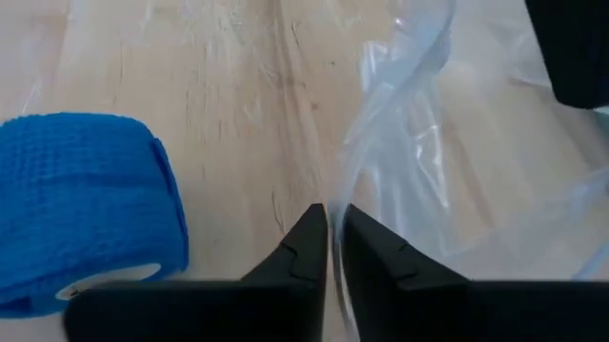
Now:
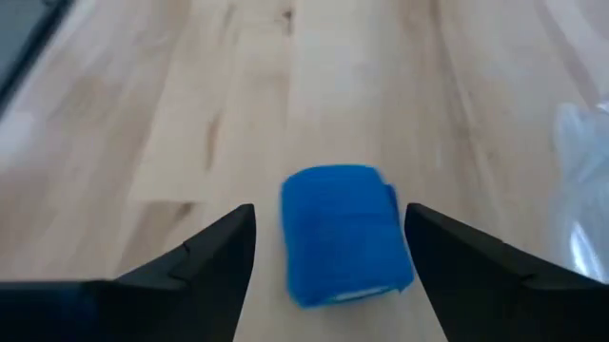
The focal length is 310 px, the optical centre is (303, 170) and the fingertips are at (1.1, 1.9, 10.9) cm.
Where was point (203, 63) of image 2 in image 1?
out of view
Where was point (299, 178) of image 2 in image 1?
[18, 126]
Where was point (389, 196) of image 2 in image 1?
[154, 152]
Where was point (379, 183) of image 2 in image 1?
[143, 137]
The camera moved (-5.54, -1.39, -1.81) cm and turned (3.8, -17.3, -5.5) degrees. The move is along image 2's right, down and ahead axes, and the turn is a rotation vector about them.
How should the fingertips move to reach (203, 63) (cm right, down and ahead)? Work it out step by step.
In image 1: out of view, so can't triangulate
Depth ≈ 23.3 cm
Right of the camera = (x − centre x) × depth / focal length = (203 − 303) × 23.3 / 310 = -7.5 cm
Down from the camera = (y − centre y) × depth / focal length = (63 − 170) × 23.3 / 310 = -8.0 cm
Offset = (right, down, depth) − fingertips = (-7.5, -8.0, 23.3) − (1.1, 1.9, 10.9) = (-8.6, -9.9, 12.4) cm
Between the fingers? no
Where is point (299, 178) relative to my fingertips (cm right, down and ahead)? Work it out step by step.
In image 1: (18, 126)
Lens distortion: small
Corrected for the turn = (18, 126) rotated by (-3.8, 17.3, 5.5) degrees = (161, 135)
Shift in x = 161 − 299 = -138 px
Pixels from centre = 161 − 303 = -142 px
Depth = (focal length × move right − pixels from centre × move ahead) / shift = (310 × (-5.54) − (-142) × (-1.81)) / (-138) = (-1717.4 − 257.02) / (-138) = -1974.42 / (-138) = 14.3 cm
Right of the camera = (x − centre x) × depth / focal length = (299 − 303) × 14.3 / 310 = -0.2 cm
Down from the camera = (y − centre y) × depth / focal length = (178 − 170) × 14.3 / 310 = 0.4 cm
Offset = (right, down, depth) − fingertips = (-0.2, 0.4, 14.3) − (1.1, 1.9, 10.9) = (-1.3, -1.5, 3.4) cm
Between the fingers? no
